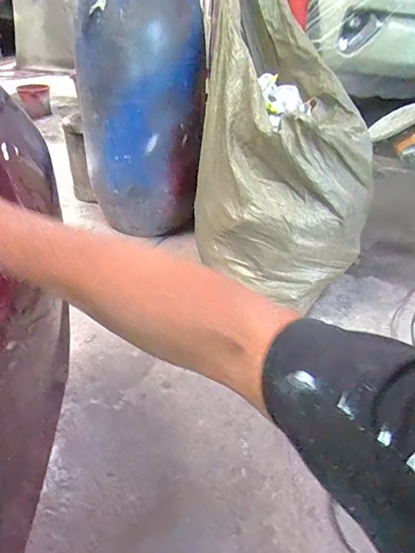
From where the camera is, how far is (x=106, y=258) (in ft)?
0.983

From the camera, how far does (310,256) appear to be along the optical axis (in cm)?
125.4

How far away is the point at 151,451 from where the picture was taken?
96.8 cm

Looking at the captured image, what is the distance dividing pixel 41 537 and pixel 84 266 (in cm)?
73.2

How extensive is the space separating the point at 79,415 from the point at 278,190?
2.584 feet

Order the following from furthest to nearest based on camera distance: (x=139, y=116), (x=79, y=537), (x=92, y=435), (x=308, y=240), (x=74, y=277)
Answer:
(x=139, y=116)
(x=308, y=240)
(x=92, y=435)
(x=79, y=537)
(x=74, y=277)

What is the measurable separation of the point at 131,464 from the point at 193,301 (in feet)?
2.506

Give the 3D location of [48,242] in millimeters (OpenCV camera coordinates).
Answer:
(-115, -25, 299)

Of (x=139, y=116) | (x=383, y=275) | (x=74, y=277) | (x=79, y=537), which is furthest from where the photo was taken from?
(x=383, y=275)

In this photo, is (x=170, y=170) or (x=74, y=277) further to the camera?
(x=170, y=170)

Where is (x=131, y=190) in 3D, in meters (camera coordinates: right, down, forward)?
(-0.284, -0.321, 1.534)

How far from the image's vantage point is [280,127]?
109.1 centimetres

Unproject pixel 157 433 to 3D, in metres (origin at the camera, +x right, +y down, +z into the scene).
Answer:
(-0.119, 0.371, 1.010)

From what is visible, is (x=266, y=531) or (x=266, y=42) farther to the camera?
(x=266, y=42)

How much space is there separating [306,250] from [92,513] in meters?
0.851

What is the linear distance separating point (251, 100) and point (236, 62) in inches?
5.48

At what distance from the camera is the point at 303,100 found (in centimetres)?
131.1

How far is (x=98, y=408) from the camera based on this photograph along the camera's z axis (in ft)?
3.395

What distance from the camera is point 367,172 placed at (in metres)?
1.265

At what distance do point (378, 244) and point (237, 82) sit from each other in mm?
1196

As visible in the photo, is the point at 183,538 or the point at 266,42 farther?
the point at 266,42

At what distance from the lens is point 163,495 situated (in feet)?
2.932

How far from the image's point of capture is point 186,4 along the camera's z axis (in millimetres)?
1268
